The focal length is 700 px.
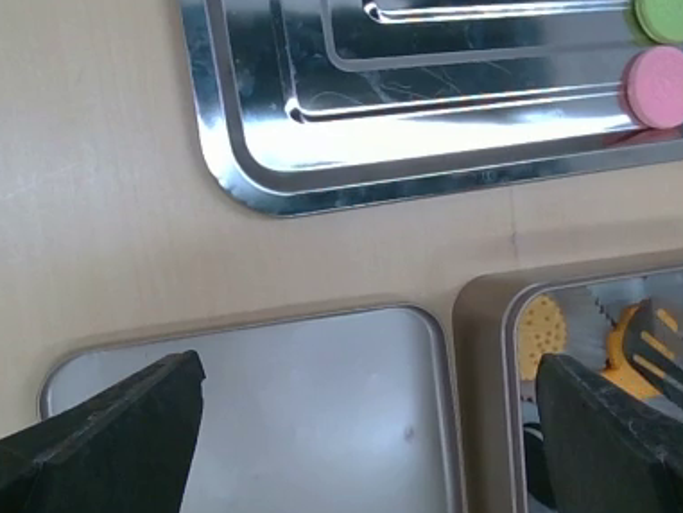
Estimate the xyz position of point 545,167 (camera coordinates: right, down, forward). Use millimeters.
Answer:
(105, -45, 355)

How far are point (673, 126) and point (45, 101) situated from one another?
1.031ft

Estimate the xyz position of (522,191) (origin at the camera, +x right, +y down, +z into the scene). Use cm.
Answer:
(9.5, -3.4, 36.1)

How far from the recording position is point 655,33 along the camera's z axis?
0.373m

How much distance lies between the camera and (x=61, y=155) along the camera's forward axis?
0.992 ft

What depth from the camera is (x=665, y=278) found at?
0.356 meters

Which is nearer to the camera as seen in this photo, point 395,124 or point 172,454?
point 172,454

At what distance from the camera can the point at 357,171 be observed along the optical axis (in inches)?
13.14

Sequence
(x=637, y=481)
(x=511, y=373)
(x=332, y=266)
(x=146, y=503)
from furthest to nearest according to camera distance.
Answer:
(x=332, y=266) > (x=511, y=373) > (x=146, y=503) > (x=637, y=481)

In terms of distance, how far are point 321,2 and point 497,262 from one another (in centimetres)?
15.3

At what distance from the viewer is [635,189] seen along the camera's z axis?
38.0cm

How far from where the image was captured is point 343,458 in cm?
33.9

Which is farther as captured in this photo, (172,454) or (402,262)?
(402,262)

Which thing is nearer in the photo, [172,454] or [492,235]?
[172,454]

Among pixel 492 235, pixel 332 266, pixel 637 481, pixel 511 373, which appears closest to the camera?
pixel 637 481

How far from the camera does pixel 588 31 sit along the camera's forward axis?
1.209 ft

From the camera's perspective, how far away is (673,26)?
14.71 inches

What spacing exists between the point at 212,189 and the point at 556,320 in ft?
0.598

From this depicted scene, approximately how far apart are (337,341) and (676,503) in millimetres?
265

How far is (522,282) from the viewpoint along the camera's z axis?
31.9cm

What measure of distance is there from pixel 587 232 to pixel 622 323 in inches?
2.18

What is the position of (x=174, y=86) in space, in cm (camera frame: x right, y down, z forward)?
(-7.2, -7.3, 31.3)

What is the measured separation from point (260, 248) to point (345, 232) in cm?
4.1
